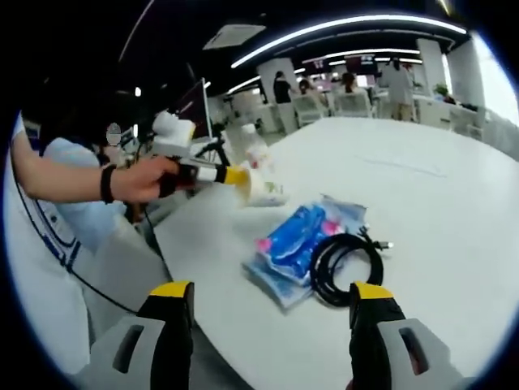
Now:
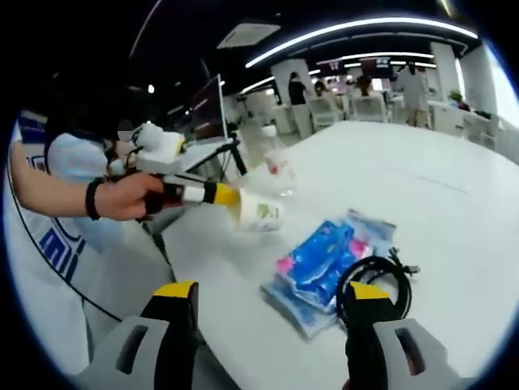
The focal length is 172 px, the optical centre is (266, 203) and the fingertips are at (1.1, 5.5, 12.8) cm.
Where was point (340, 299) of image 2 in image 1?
[313, 274]
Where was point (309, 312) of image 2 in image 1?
[286, 286]
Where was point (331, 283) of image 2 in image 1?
[305, 260]
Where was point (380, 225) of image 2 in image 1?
[352, 207]
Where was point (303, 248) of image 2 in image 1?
[280, 230]
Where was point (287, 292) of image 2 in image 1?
[266, 268]
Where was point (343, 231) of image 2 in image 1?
[315, 214]
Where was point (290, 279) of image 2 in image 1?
[267, 255]
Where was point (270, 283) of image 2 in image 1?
[251, 261]
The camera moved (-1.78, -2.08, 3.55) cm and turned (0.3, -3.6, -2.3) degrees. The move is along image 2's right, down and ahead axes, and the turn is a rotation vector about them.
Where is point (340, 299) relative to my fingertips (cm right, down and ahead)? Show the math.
In image 1: (313, 274)
Lens distortion: too large to triangulate
Depth ≈ 17.4 cm
Right of the camera ≈ 9.0 cm
Down from the camera ≈ 11.8 cm
From the fingertips = (right, down, depth) − fingertips = (9.0, 11.8, 17.4) − (1.1, 5.5, 12.8) = (7.9, 6.3, 4.6) cm
Would closing now pinch that exact spot? no
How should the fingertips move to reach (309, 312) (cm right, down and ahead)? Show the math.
In image 1: (286, 286)
Lens distortion: too large to triangulate
Depth ≈ 17.9 cm
Right of the camera ≈ 5.3 cm
Down from the camera ≈ 13.6 cm
From the fingertips = (right, down, depth) − fingertips = (5.3, 13.6, 17.9) − (1.1, 5.5, 12.8) = (4.2, 8.1, 5.1) cm
Would closing now pinch that exact spot? no
